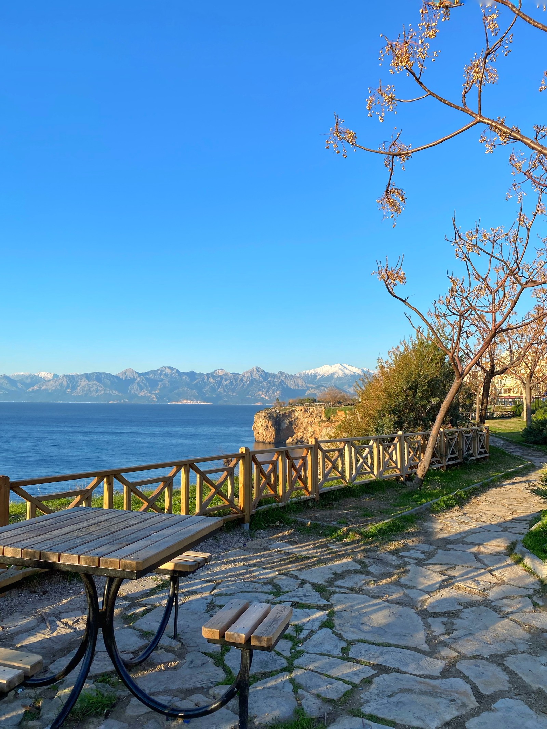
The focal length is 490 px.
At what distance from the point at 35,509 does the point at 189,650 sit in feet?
7.68

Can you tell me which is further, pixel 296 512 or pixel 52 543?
pixel 296 512

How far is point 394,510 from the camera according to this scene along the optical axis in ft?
28.3

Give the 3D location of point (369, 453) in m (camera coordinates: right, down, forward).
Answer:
(2.39, 2.21, 12.06)

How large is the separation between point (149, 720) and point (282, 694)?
825 millimetres

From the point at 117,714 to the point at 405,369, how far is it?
13526 millimetres

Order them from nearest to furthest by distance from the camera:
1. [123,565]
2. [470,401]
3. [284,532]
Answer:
[123,565] → [284,532] → [470,401]

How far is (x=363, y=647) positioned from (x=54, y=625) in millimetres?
2519

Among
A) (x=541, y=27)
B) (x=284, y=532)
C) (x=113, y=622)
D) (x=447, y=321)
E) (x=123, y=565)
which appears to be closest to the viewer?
(x=123, y=565)

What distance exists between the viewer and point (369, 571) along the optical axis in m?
5.54

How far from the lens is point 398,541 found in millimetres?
6801

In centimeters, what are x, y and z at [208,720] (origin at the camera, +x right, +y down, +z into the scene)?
(-39, 210, 287)

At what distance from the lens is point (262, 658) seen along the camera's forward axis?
11.7 ft

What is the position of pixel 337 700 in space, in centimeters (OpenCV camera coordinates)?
(40, 209, 301)

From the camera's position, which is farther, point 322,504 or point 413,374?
point 413,374

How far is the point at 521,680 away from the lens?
3.24 m

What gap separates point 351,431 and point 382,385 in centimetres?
190

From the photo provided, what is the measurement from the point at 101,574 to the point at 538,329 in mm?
22845

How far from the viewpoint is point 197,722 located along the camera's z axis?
9.39 feet

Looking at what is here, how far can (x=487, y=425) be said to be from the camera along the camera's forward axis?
1608 cm

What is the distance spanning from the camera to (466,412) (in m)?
18.8

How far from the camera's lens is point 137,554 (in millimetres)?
2645

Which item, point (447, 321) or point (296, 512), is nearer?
point (296, 512)
